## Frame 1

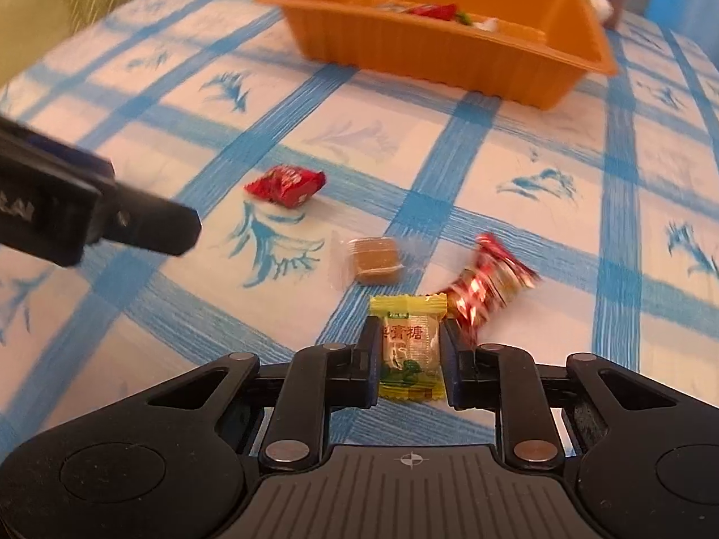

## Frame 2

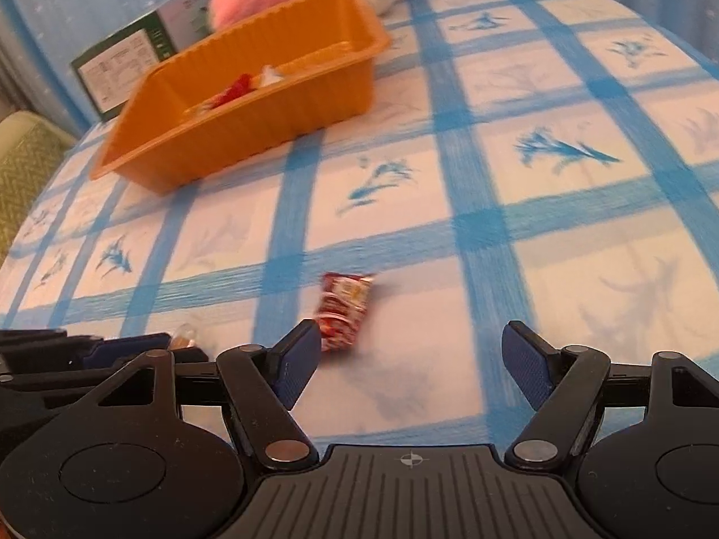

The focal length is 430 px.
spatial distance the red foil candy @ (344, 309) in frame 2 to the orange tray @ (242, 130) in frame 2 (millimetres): 190
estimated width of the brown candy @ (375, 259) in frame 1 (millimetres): 23
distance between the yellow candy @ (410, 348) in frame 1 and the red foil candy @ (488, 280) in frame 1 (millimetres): 65
